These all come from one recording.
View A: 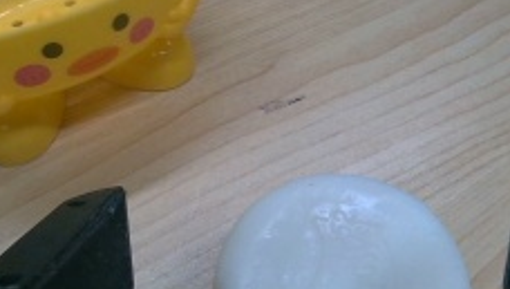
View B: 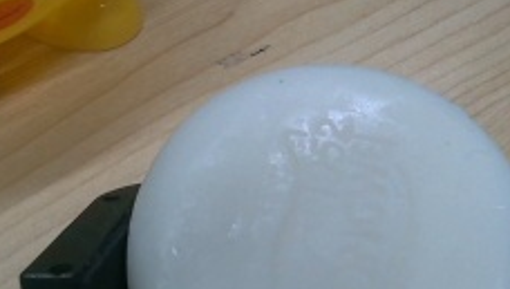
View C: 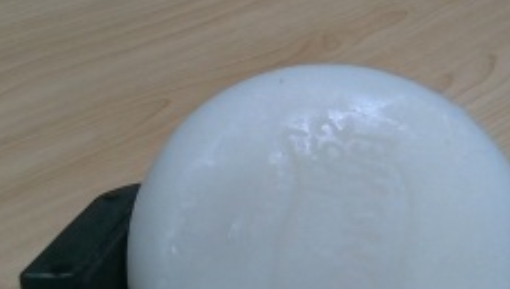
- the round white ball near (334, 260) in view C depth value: 68 mm
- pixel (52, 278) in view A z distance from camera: 66 mm
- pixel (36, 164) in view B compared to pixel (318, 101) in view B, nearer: Pixel (318, 101) in view B
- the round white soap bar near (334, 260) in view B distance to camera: 68 mm
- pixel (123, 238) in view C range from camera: 79 mm
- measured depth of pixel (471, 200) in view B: 71 mm
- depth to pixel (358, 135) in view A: 186 mm
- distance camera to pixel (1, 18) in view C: 318 mm
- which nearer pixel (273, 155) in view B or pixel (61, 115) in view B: Pixel (273, 155) in view B
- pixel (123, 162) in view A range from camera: 177 mm
